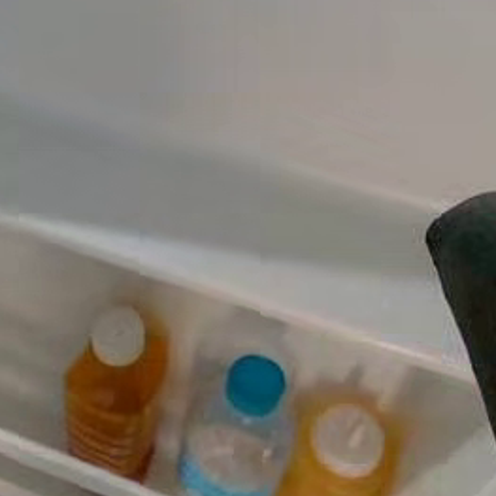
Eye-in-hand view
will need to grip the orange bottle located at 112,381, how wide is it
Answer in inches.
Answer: 2.3in
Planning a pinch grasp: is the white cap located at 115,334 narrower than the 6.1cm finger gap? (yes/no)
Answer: yes
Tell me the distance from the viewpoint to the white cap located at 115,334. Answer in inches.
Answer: 17.6in
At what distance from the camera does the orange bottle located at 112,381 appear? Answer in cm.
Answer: 45.7cm
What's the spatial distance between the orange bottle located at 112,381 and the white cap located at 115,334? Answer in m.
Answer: 0.032m
